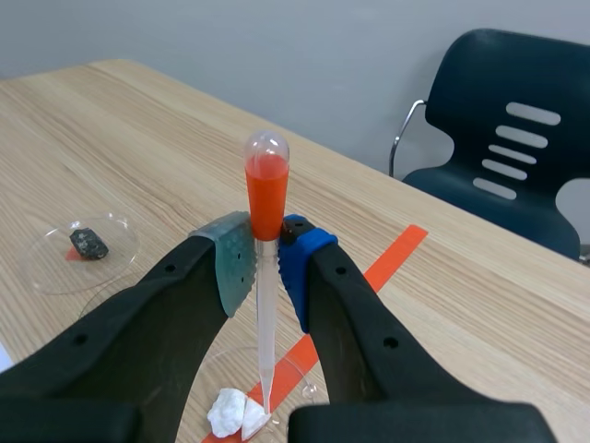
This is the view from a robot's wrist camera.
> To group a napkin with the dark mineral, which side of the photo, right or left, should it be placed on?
left
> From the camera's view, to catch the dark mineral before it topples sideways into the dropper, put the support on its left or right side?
right
